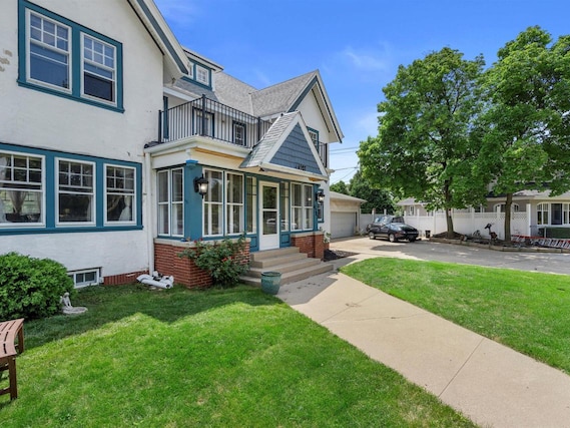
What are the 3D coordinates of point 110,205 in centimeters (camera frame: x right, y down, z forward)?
(-478, -22, 808)

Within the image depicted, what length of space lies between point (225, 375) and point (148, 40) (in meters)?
9.65

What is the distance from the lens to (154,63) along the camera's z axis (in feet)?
29.9

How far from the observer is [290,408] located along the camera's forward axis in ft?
10.1

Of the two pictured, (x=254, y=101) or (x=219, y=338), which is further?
(x=254, y=101)

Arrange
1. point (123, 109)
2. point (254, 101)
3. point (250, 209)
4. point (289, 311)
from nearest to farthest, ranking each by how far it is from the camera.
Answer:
1. point (289, 311)
2. point (123, 109)
3. point (250, 209)
4. point (254, 101)

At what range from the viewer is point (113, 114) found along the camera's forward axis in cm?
806

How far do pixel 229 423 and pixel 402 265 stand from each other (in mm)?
8629

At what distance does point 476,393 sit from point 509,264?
12.6 metres

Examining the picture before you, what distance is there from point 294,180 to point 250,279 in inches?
184

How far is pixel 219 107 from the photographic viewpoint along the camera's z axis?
10.8 meters

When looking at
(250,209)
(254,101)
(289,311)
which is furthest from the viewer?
(254,101)

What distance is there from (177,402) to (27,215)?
6.25 meters

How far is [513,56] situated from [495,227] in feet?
38.6

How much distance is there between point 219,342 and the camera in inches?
174

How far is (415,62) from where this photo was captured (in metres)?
19.4

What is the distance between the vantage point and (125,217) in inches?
331

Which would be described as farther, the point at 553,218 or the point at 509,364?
the point at 553,218

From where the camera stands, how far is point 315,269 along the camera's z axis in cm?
986

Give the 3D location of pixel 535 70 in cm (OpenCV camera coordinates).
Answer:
(1394, -797, 1611)

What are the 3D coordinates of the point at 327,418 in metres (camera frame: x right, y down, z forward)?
(0.43, 2.07, 2.95)

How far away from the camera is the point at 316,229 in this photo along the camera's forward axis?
41.8 feet

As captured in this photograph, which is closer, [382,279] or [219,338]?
[219,338]
